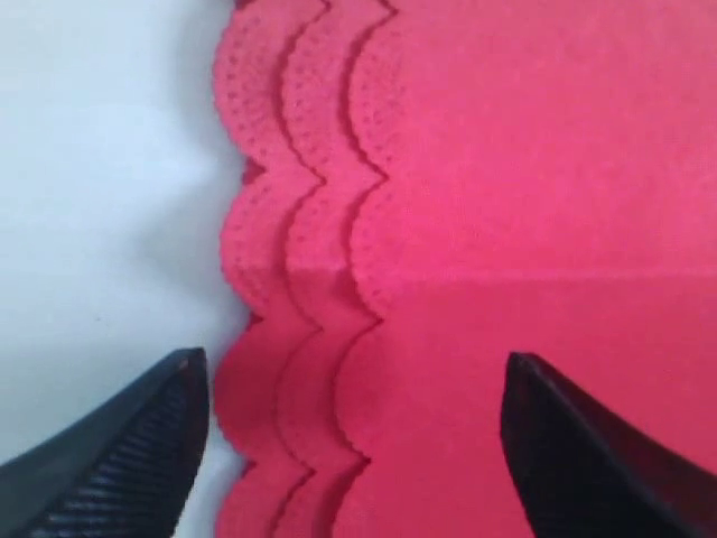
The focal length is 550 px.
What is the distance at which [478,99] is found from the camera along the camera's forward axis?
0.451ft

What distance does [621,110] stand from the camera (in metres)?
0.15

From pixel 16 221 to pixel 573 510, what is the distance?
11.9 cm

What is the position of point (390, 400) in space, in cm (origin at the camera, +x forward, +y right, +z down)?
(14.0, 0.9, 4.0)

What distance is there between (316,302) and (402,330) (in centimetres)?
2.4

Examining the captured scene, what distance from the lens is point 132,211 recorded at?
122mm

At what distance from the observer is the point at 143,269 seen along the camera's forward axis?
0.12m

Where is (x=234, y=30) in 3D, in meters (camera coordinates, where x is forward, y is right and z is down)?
(0.121, -0.026, -0.046)

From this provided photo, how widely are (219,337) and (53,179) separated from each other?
0.162 ft

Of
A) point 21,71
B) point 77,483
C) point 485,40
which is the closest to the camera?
point 77,483

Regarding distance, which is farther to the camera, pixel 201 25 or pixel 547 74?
pixel 547 74

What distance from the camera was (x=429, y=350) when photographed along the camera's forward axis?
14.1cm

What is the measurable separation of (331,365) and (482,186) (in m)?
0.06

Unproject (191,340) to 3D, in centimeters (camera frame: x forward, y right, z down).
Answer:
(12.9, -3.8, 2.2)

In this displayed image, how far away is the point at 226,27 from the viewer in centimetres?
12.0

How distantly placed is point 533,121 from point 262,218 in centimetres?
7.3

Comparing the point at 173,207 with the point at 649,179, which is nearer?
the point at 173,207

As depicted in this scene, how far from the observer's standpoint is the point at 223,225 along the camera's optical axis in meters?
0.12

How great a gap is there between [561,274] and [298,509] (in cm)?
9.1

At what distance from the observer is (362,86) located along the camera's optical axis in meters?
0.13

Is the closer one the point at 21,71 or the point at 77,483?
the point at 77,483

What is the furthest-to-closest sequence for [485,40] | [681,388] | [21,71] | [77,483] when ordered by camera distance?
[681,388] → [485,40] → [21,71] → [77,483]

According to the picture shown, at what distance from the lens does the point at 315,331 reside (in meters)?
0.13
